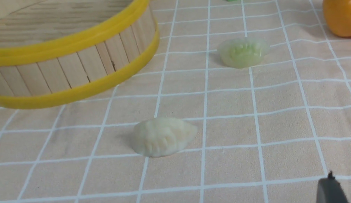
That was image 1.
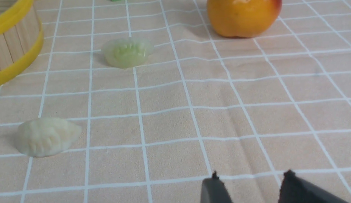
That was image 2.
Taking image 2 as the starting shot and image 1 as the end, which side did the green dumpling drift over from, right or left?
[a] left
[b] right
a
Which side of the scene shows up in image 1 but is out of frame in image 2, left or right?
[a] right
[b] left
b
